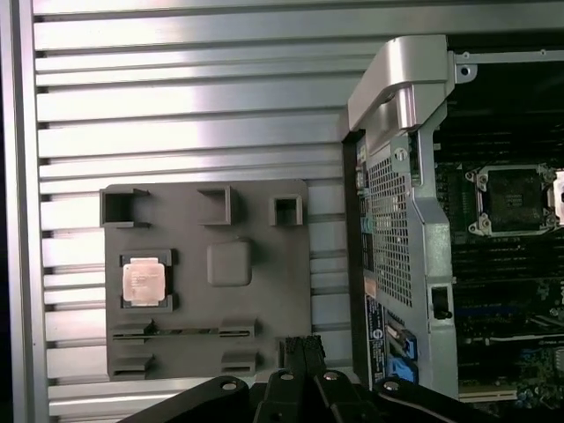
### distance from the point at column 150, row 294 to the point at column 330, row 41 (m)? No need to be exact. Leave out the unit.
0.34

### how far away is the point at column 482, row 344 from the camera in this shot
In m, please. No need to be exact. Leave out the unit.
0.30

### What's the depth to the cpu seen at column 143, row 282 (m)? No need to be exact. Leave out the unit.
0.36

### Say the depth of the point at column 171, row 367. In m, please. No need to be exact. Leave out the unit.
0.37

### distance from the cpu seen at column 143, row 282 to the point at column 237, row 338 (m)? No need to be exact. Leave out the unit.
0.11

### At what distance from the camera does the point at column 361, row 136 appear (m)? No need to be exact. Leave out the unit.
0.34

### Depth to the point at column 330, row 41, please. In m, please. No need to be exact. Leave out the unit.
0.39

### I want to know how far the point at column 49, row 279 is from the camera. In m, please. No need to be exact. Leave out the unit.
0.38

